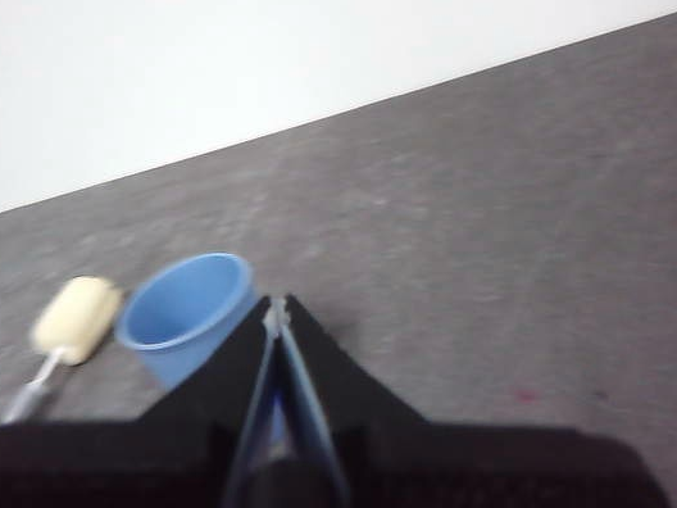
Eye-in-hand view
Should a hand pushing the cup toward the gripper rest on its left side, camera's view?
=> yes
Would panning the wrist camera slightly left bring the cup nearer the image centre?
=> yes
